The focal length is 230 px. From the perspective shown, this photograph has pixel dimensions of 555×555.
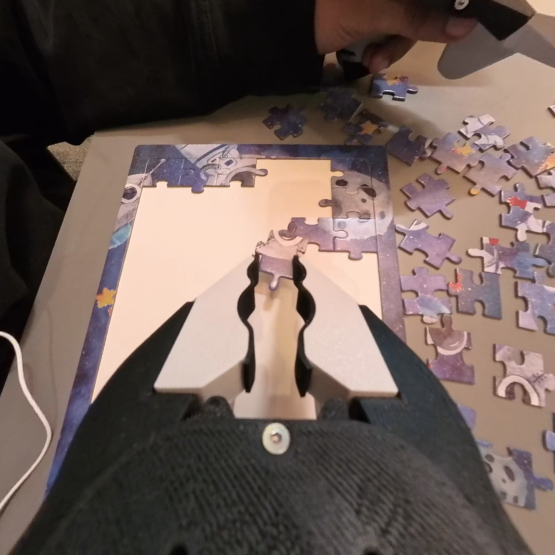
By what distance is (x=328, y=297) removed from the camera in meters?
0.10

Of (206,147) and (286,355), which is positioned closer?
(286,355)

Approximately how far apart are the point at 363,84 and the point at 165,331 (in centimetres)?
26.6

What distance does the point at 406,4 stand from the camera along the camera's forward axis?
0.441 feet

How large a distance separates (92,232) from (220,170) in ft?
0.37

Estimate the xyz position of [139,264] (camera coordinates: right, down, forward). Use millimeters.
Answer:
(-103, -10, 174)

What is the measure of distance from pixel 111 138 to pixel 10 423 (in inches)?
8.93

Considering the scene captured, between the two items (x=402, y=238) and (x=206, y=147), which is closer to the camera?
(x=402, y=238)

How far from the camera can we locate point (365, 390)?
0.06 metres

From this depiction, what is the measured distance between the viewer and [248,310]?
10.4 centimetres

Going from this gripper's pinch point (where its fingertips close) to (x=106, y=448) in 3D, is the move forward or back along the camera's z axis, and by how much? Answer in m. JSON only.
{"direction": "back", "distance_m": 0.101}

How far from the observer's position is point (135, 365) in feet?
0.23

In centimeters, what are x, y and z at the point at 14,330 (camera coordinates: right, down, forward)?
(-18.1, 3.7, 16.1)

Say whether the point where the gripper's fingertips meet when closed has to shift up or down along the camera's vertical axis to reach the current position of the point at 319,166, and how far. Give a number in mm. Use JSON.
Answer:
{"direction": "up", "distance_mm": 77}

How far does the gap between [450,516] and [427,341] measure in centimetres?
12.9

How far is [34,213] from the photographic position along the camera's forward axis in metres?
0.18

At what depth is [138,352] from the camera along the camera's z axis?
73 millimetres

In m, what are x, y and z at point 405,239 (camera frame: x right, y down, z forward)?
(0.094, -0.028, 0.170)

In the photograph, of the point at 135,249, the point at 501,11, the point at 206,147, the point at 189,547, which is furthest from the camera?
the point at 206,147

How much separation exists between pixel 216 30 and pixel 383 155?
0.15 m

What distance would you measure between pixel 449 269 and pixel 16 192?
314 mm

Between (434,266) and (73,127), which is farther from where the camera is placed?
(73,127)

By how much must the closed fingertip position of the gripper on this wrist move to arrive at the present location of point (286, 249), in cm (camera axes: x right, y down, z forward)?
(0.6, -0.4, 0.3)

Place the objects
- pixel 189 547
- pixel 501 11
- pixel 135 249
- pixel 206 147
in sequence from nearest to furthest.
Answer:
pixel 189 547 < pixel 501 11 < pixel 135 249 < pixel 206 147

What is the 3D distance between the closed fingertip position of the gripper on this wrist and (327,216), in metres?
0.06

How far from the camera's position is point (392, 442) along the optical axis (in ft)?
0.16

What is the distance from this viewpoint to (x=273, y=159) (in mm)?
196
